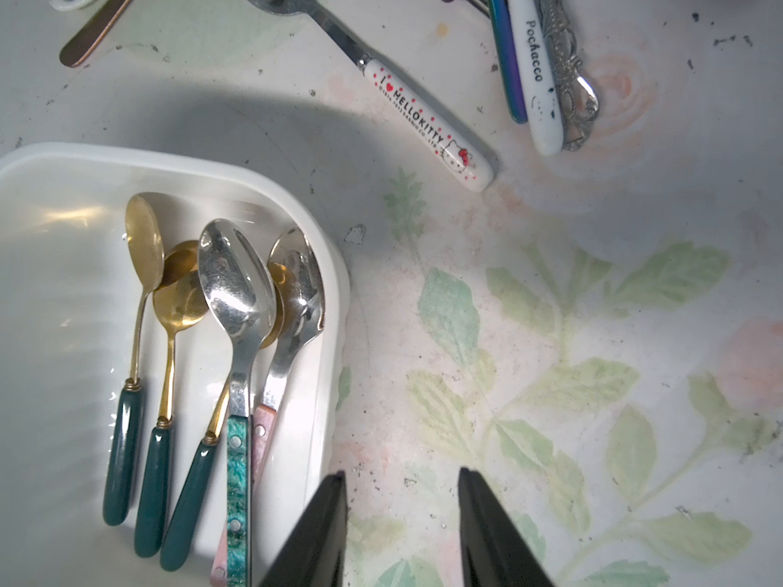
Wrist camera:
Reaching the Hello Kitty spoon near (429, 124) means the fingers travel 0.02m right, 0.08m up and 0.13m forward.
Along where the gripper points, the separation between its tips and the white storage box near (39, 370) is 0.08m.
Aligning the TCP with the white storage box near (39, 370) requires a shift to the left.
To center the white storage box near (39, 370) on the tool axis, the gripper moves 0.18m left and 0.03m down.
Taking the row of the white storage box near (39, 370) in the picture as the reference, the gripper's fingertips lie below it.
